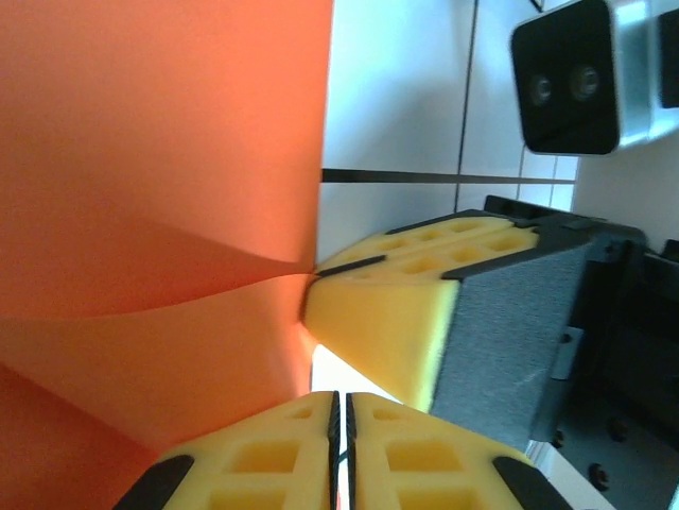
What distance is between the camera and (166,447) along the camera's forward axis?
0.093 m

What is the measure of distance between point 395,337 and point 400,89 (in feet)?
0.288

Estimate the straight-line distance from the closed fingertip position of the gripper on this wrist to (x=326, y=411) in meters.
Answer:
0.015

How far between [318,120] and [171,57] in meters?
0.044

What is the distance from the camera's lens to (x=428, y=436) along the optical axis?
0.071 meters

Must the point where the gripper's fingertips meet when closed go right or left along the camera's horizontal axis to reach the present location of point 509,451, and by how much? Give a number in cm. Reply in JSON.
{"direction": "right", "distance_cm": 2.6}

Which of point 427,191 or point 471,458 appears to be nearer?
point 471,458

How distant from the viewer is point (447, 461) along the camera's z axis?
0.070m

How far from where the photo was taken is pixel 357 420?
0.251 ft

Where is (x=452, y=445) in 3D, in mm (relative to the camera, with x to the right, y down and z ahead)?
(19, 31, 69)

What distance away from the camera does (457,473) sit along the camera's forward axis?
0.199 ft

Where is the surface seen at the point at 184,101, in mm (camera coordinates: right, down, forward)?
(-30, -31, 83)

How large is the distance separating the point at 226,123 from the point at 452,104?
0.384 ft

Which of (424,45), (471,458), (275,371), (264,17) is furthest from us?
(424,45)

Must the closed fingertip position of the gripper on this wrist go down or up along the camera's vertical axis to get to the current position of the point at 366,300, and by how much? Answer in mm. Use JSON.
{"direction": "up", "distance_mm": 24}

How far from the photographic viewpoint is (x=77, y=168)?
0.230 ft

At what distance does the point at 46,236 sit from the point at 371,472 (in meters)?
0.063

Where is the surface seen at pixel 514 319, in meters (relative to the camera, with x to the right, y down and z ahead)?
(0.042, 0.015, 0.099)

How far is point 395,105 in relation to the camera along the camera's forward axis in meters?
0.142

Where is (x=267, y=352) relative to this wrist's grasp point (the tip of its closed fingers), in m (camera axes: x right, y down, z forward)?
(-0.020, -0.009, 0.019)

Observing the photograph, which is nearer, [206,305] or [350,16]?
[206,305]

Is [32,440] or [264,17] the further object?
[264,17]

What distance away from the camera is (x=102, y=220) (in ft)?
0.244

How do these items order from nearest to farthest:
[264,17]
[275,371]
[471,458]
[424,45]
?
[471,458] < [264,17] < [275,371] < [424,45]

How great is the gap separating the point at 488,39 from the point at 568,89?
8.8 cm

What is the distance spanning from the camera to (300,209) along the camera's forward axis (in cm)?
11.4
